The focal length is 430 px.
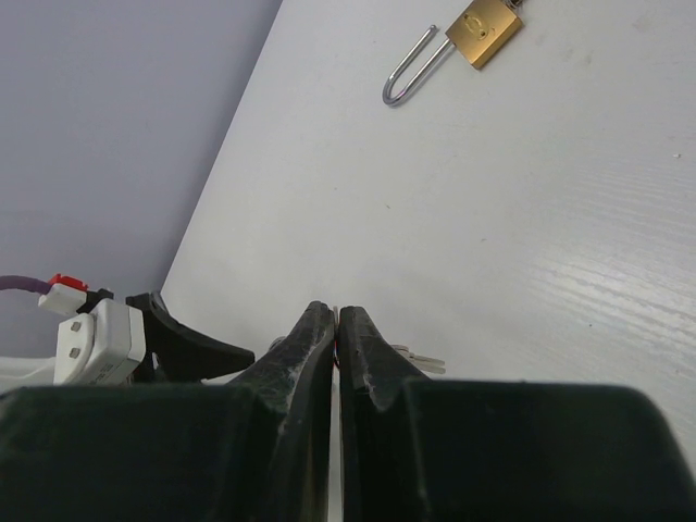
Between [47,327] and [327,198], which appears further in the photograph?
[47,327]

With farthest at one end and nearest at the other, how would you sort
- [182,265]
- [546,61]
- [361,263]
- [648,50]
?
[182,265], [361,263], [546,61], [648,50]

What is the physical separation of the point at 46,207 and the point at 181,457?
82.4cm

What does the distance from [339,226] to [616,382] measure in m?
0.275

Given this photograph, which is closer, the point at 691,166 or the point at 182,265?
the point at 691,166

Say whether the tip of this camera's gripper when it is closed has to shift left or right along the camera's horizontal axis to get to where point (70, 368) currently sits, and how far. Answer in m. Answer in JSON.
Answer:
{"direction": "left", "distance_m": 0.147}

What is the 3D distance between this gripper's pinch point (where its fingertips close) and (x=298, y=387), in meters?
0.076

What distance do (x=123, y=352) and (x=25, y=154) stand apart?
603 mm

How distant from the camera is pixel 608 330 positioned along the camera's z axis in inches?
8.72

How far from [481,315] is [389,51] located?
31.3 cm

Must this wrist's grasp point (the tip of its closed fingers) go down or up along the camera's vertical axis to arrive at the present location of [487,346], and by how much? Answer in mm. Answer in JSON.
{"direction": "down", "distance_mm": 38}

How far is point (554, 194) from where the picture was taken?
0.874 ft

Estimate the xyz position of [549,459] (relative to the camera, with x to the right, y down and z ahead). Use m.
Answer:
(0.014, 0.014, 0.029)

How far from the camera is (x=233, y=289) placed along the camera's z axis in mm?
568

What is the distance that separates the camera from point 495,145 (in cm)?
31.2

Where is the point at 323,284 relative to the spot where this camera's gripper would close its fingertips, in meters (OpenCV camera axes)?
(-0.019, 0.008, 0.272)

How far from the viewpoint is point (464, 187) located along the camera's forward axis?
32.2cm

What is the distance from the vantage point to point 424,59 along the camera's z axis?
1.321 ft

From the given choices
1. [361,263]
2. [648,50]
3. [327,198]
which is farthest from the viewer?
[327,198]

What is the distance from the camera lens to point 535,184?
0.278m

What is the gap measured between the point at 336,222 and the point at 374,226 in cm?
5.9

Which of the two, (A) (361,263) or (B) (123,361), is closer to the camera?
(B) (123,361)

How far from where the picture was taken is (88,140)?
0.694 meters

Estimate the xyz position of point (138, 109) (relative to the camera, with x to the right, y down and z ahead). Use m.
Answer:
(-0.351, -0.252, 0.719)

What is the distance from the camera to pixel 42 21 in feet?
2.028

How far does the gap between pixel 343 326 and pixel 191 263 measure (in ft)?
2.154

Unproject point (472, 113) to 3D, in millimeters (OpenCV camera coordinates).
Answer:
(101, -115, 339)
